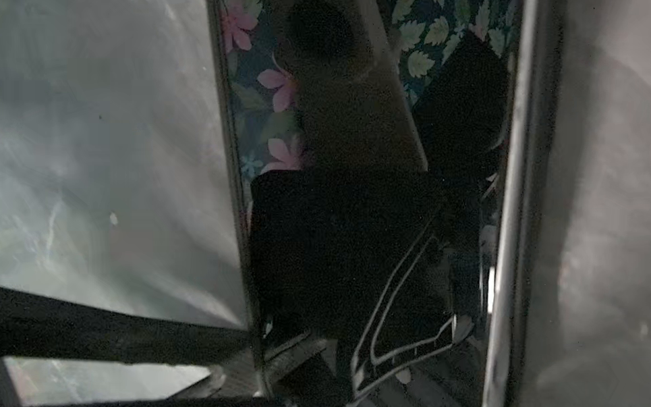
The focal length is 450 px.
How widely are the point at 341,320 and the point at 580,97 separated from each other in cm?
6.5

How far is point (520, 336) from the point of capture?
8.6cm

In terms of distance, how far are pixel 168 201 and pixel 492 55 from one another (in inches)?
4.38

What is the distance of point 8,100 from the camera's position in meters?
0.20

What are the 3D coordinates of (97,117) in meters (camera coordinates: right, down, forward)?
(-0.065, -0.024, 0.167)

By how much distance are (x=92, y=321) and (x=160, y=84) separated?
0.06m

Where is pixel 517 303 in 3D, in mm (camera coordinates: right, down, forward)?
(38, 19, 83)

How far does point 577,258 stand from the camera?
7.5cm

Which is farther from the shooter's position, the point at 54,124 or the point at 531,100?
the point at 54,124

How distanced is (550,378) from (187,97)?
0.367 feet

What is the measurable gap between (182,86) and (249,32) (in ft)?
0.14

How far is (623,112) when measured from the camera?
0.212 feet

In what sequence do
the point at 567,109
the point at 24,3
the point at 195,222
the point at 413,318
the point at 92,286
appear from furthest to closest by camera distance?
1. the point at 92,286
2. the point at 24,3
3. the point at 195,222
4. the point at 413,318
5. the point at 567,109

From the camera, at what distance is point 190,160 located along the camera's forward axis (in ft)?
0.47

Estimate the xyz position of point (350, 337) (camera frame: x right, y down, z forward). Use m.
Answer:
(0.006, 0.028, 0.101)

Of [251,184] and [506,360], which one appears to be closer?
[506,360]

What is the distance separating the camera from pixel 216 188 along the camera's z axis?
13.9cm

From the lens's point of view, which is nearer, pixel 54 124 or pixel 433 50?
pixel 433 50

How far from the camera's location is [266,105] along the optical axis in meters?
0.10

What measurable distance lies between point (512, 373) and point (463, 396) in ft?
0.04

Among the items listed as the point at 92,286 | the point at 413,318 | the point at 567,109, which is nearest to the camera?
the point at 567,109

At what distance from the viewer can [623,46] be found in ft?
0.20

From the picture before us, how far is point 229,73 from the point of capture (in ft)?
0.35
